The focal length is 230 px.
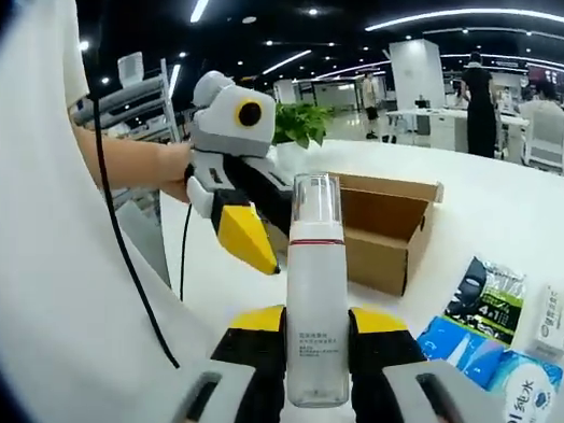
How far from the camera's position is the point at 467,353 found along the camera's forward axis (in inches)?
5.10

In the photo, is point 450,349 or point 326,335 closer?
point 326,335

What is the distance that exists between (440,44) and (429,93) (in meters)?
1.550

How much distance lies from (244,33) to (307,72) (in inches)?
96.40

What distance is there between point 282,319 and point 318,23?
4662 millimetres

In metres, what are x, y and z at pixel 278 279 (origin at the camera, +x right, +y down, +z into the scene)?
(-0.009, 0.123, 0.401)

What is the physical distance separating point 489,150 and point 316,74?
4690mm

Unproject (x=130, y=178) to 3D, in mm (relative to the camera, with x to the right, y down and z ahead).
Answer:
(-193, -40, 238)

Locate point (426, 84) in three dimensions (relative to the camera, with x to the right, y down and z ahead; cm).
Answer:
(335.8, -308.3, 396.5)

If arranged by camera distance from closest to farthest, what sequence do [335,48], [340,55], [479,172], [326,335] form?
[326,335] < [479,172] < [335,48] < [340,55]

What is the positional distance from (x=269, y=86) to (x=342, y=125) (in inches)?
87.27

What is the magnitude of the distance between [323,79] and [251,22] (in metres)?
3.054

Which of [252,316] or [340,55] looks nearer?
[252,316]

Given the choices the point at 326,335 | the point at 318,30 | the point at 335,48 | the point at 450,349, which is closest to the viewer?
the point at 326,335

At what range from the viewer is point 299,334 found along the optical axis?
0.088 meters

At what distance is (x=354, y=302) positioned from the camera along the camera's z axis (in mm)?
308

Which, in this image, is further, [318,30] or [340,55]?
[340,55]

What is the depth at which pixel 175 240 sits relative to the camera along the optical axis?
0.647 metres

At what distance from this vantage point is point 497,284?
216mm

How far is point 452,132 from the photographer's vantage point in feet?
7.373

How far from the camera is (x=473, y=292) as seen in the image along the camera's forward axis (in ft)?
0.759

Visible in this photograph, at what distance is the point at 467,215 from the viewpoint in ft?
1.295

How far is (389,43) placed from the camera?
402.9 centimetres
